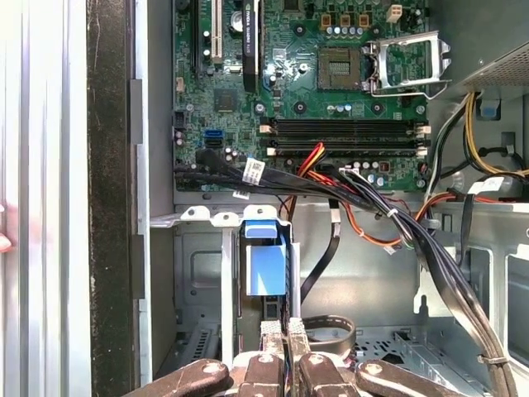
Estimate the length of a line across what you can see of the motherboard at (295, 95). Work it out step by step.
Real span ≈ 23.5 cm
Endpoints: (174, 95), (420, 95)
Span in pixels = 420 - 174 = 246 px
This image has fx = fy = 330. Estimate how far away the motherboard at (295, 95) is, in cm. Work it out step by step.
Depth = focal length * real span / span in pixels = 330 * 23.5 / 246 = 31.5 cm
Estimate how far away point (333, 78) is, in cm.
31.4
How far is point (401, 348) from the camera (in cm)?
30.7
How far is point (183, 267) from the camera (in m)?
0.33
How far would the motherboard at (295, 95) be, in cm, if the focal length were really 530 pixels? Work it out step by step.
Depth = focal length * real span / span in pixels = 530 * 23.5 / 246 = 50.6 cm
